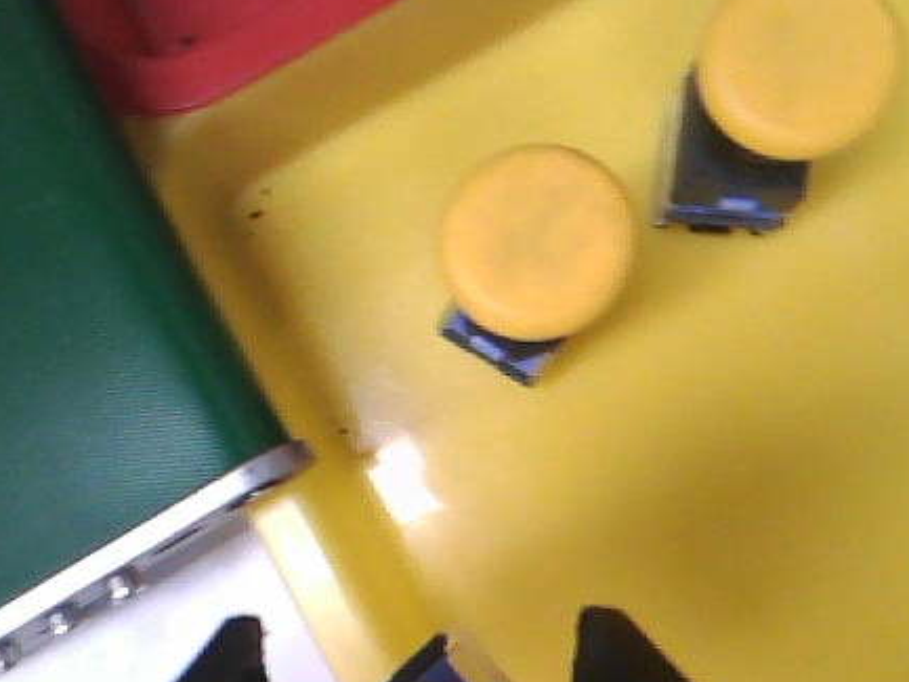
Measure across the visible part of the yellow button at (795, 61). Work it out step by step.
Real span: about 3.7 cm
Edge pixels: (700, 61), (899, 61)
Span in the image = 899 - 700 = 199 px
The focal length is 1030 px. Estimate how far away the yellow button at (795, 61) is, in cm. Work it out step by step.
Depth = focal length * real span / span in the image = 1030 * 3.7 / 199 = 19.2 cm
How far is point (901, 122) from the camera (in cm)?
27.0
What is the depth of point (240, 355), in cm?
21.6
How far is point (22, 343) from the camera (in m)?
0.210
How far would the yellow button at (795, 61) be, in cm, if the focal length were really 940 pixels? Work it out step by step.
Depth = focal length * real span / span in the image = 940 * 3.7 / 199 = 17.5 cm
